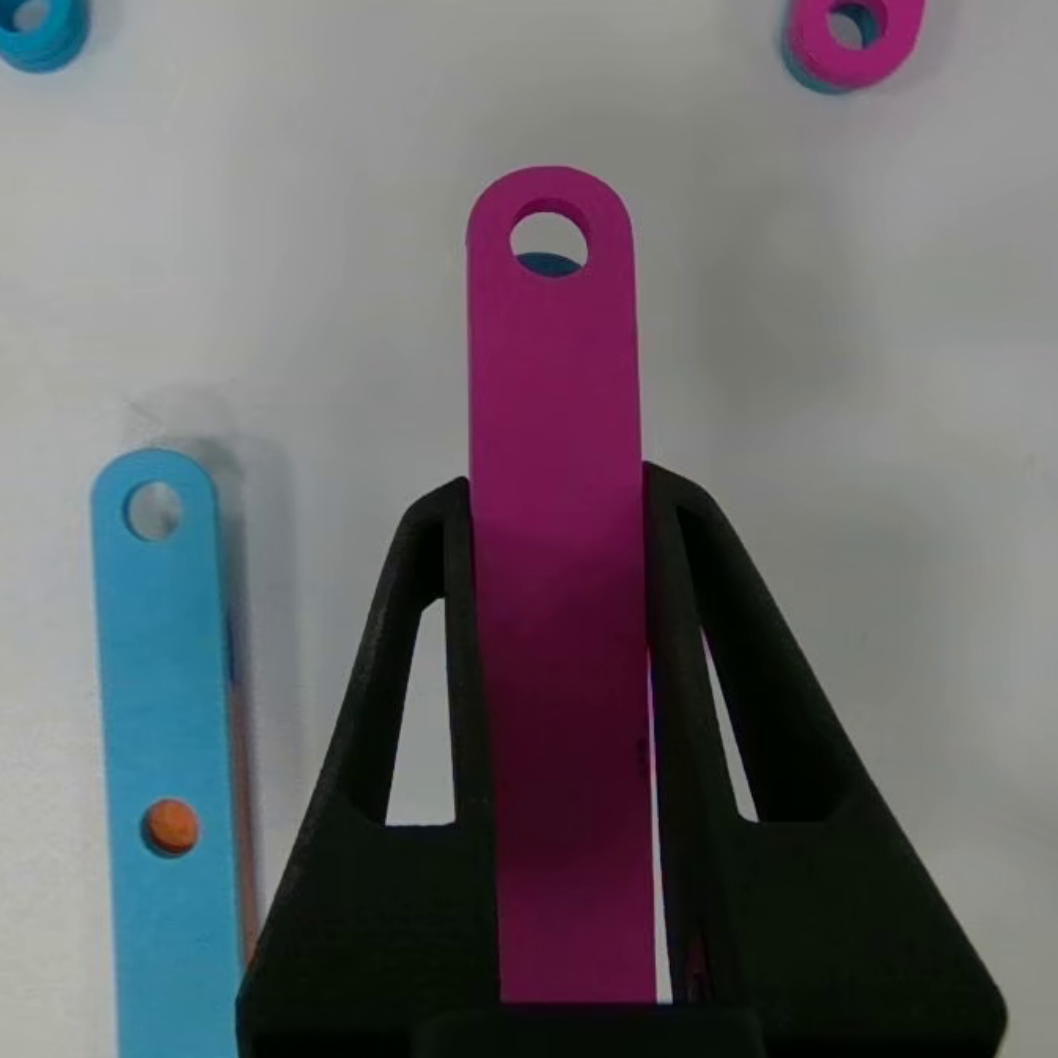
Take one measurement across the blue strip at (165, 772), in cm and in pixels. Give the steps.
Actual size ≈ 2.0 cm
Endpoints: (106, 775), (232, 769)
Apparent size = sqrt((232 - 106)^2 + (775 - 769)^2) = 126 px
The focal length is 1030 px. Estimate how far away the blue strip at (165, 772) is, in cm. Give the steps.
Distance = focal length * actual size / apparent size = 1030 * 2.0 / 126 = 16.3 cm
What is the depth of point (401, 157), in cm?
17.3
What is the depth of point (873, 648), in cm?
16.7
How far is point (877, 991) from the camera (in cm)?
7.1
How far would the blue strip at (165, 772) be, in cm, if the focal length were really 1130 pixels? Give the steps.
Distance = focal length * actual size / apparent size = 1130 * 2.0 / 126 = 17.9 cm
